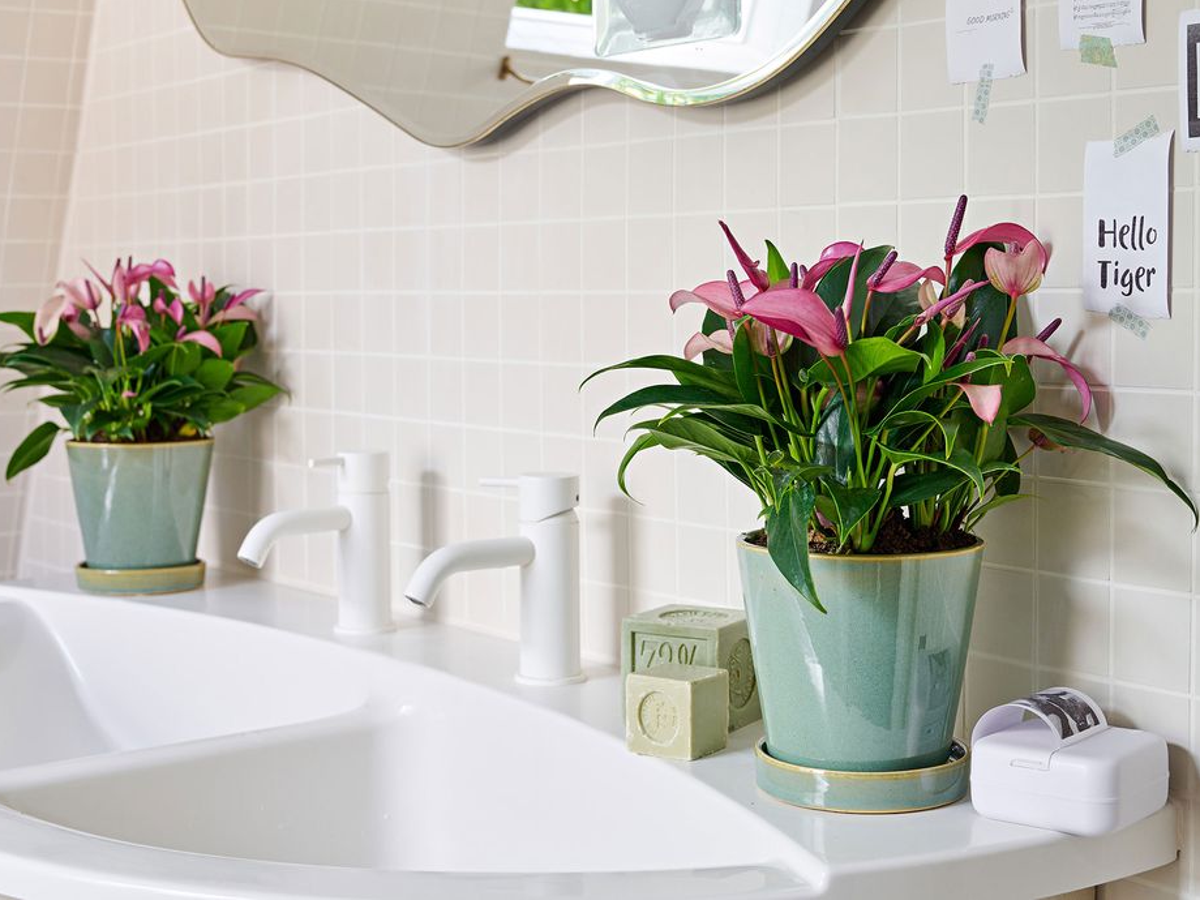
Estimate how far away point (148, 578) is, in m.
1.670
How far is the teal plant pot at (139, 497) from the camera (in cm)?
166.9
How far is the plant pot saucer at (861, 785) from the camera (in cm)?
92.2
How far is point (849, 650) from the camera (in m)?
0.915
